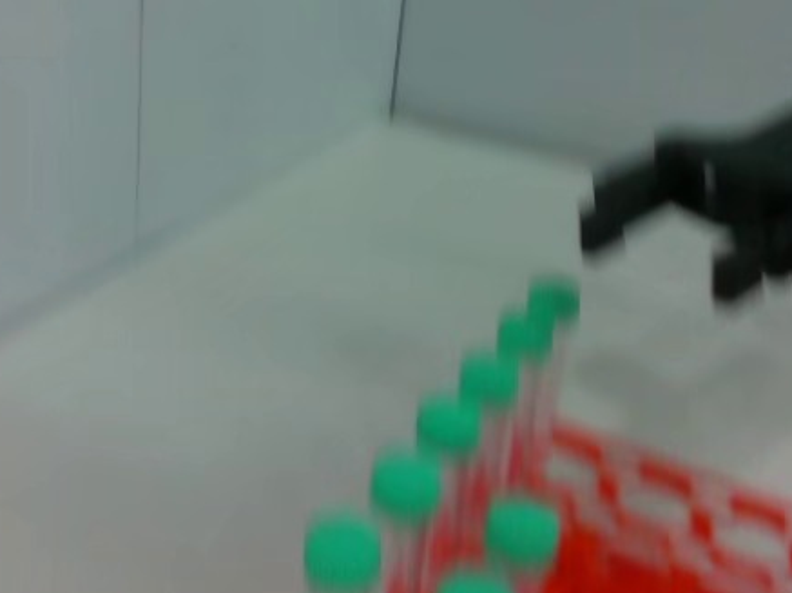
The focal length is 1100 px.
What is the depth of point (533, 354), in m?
0.40
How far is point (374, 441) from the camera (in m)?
0.54
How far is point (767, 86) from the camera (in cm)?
87.8
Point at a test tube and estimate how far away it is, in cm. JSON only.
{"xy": [343, 543], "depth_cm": 29.6}
